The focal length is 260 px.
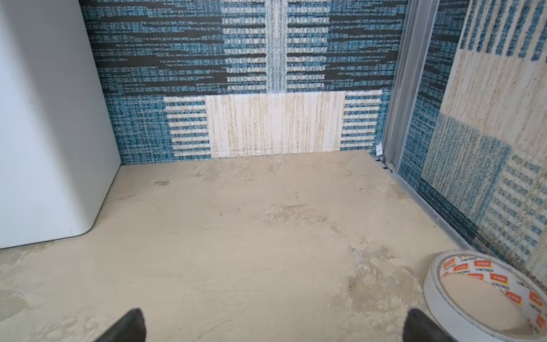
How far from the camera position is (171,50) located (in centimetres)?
43.1

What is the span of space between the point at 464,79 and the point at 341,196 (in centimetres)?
22.0

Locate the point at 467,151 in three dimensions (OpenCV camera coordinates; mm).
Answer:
(265, -25, 360)

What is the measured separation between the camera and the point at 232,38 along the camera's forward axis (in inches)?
17.07

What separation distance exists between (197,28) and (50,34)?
0.196 metres

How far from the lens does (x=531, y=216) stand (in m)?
0.279

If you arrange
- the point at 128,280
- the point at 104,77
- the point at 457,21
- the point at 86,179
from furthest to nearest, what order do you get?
the point at 104,77
the point at 457,21
the point at 86,179
the point at 128,280

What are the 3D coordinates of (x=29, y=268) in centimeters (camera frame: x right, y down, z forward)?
(-25.7, 9.6, 27.8)

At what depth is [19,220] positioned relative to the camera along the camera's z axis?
292mm

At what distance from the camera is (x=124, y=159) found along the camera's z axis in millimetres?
491

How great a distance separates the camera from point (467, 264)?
258 mm

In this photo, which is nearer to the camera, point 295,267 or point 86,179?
point 295,267

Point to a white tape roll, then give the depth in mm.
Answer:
[490, 314], 228 mm

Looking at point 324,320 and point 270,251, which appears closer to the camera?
point 324,320

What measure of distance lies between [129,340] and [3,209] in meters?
0.312

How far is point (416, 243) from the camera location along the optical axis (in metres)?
0.306

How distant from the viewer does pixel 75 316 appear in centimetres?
23.3

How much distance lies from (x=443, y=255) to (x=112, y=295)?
32.2 centimetres
